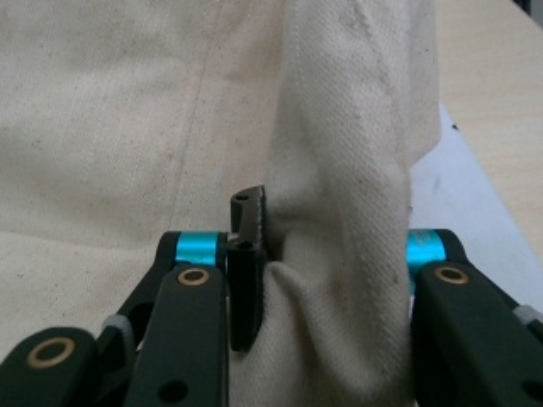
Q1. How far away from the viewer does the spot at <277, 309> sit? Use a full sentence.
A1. The spot at <277, 309> has a depth from the camera of 8.7 centimeters.

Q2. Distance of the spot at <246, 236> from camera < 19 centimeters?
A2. Yep

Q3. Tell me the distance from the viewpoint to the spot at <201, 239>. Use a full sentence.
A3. The distance from the camera to the spot at <201, 239> is 8.9 centimeters.

